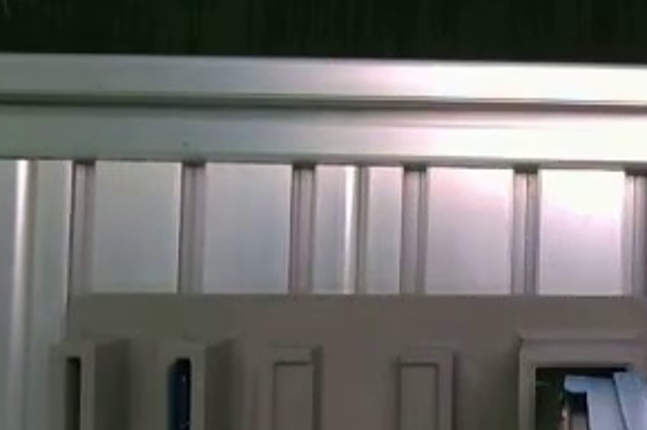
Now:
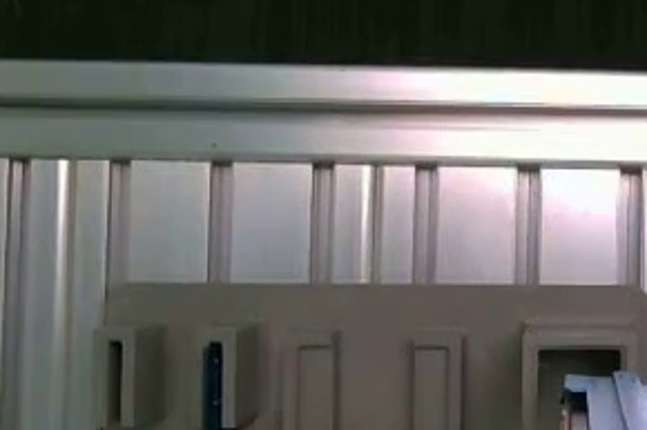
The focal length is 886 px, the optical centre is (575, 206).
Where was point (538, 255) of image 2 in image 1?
[537, 263]
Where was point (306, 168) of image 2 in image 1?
[286, 169]
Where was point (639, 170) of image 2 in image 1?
[645, 171]
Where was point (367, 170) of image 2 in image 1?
[351, 171]
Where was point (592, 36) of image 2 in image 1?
[593, 39]
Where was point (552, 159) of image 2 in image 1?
[552, 159]
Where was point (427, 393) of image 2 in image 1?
[415, 413]
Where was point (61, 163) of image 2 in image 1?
[20, 164]
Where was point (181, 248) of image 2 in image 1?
[150, 256]
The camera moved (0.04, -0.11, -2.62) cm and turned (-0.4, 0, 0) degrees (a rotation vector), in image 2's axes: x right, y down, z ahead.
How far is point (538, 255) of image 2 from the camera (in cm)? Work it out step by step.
Same point in image 1: (537, 263)
Lens distortion: small
Corrected for the turn = (537, 263) rotated by (0.4, 0, 0) degrees = (537, 257)
Disparity in y = 257 − 255 = 2 px, too small to triangulate
Estimated depth ≈ 34.2 cm
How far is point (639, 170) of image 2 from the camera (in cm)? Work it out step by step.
Same point in image 1: (645, 171)
Lens distortion: small
Corrected for the turn = (645, 171) rotated by (0.4, 0, 0) degrees = (645, 165)
Disparity in x = 645 − 639 = 6 px, too small to triangulate
Estimated depth ≈ 34.4 cm
